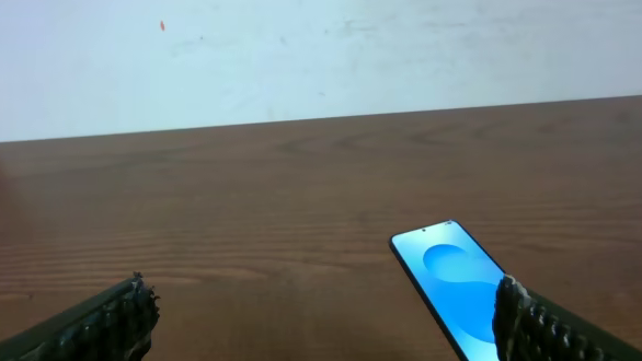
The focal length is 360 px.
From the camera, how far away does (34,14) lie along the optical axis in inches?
20.37

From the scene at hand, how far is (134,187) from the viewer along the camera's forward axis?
1.533 ft

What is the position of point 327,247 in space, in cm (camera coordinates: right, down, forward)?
(0.6, 6.6, 34.9)

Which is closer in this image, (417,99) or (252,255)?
(252,255)

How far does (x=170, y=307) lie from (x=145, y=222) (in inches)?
5.41

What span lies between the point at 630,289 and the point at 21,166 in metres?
0.754

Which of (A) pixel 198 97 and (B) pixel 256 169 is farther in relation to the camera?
(A) pixel 198 97

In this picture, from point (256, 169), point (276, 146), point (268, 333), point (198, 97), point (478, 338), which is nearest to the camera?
point (478, 338)

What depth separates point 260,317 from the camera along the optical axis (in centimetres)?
28.7

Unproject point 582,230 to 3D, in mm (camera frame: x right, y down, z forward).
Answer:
(260, 50, 346)

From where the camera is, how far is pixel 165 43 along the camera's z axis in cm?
54.3

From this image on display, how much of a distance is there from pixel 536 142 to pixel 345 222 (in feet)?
1.056

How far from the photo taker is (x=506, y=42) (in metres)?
0.564

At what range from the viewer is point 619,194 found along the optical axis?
389 millimetres

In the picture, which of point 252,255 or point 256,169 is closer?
point 252,255

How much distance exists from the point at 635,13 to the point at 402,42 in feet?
1.238

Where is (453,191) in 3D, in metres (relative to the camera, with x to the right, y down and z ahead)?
(0.154, 0.013, 0.412)

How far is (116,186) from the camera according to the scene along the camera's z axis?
0.470 m

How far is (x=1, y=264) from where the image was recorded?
1.177 feet

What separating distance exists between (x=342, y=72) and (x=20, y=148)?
0.547 m

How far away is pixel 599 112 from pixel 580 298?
17.40 inches

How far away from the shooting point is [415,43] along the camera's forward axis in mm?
559

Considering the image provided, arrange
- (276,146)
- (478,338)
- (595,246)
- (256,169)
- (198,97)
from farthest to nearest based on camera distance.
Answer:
(198,97), (276,146), (256,169), (595,246), (478,338)
